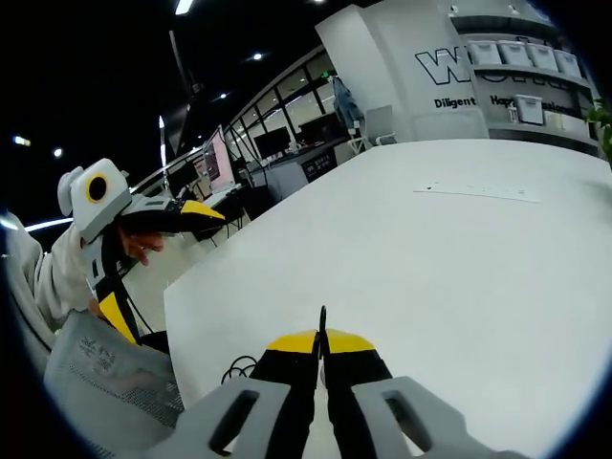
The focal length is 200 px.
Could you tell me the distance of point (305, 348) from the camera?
79 millimetres

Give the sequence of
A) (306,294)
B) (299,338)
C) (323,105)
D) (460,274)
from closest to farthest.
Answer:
1. (299,338)
2. (460,274)
3. (306,294)
4. (323,105)

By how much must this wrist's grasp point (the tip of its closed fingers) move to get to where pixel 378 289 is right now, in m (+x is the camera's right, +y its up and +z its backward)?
(0.071, -0.004, -0.104)

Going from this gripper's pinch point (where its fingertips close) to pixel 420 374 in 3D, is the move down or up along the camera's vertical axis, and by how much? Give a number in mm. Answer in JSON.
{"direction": "down", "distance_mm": 57}

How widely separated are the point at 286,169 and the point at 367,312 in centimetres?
221.5

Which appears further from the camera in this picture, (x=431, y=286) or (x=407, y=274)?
(x=407, y=274)

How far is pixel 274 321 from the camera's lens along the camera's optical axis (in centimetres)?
24.4

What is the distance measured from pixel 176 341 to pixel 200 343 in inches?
2.89

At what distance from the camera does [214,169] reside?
77.5cm

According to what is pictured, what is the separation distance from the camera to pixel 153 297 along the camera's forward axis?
7.058 feet

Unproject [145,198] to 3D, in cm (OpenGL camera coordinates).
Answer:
(-19.5, 4.1, -16.8)

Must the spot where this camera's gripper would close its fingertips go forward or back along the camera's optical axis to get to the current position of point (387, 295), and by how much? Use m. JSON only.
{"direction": "forward", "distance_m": 0.089}

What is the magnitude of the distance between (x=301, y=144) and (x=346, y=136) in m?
0.645

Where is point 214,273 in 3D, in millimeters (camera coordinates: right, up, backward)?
(-237, -92, -426)

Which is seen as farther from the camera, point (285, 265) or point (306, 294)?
point (285, 265)

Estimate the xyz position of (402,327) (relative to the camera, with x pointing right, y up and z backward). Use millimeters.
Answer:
(86, -92, -173)

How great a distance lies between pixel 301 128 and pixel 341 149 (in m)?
1.501

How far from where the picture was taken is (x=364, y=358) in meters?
0.071

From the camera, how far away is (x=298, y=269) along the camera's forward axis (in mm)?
327

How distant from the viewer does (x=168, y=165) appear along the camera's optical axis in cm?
468.5

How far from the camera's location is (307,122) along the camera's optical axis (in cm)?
325.9

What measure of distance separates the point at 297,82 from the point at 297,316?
4286mm

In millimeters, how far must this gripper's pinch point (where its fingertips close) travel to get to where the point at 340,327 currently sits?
90

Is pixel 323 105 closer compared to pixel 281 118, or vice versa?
pixel 323 105

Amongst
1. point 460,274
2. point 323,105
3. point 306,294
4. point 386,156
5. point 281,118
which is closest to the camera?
point 460,274

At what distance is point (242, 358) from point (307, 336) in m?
0.174

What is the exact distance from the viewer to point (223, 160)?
26.75 inches
